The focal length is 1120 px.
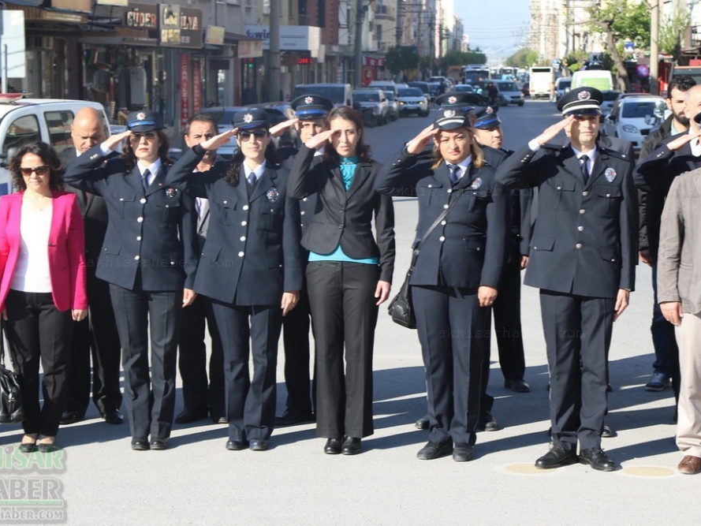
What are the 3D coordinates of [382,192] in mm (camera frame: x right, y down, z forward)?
(193, -420, 6683)

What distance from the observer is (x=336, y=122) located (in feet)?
22.0

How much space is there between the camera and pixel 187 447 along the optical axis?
686 cm

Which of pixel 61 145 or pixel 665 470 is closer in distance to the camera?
pixel 665 470

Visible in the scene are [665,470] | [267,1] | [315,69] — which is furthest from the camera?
[315,69]

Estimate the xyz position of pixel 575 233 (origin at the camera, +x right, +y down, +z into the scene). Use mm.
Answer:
(1283, -171, 6392)

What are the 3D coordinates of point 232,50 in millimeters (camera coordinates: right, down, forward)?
(-4430, -7944, 41758)

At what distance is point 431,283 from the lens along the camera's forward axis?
21.4ft

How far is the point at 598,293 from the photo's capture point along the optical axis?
633 centimetres

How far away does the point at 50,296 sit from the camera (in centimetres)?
660

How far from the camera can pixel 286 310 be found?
268 inches

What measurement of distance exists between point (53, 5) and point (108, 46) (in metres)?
10.3

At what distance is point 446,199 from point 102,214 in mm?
2321

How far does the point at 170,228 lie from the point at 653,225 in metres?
3.11

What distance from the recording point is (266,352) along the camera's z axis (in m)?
6.80

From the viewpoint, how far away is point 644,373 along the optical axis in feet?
28.7

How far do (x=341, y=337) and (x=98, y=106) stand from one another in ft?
29.7

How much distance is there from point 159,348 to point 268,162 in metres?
1.33

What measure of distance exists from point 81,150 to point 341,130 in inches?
76.2

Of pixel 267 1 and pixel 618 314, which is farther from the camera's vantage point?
pixel 267 1

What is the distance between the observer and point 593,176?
20.9ft

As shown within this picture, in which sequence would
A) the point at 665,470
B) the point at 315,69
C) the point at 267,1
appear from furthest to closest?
1. the point at 315,69
2. the point at 267,1
3. the point at 665,470
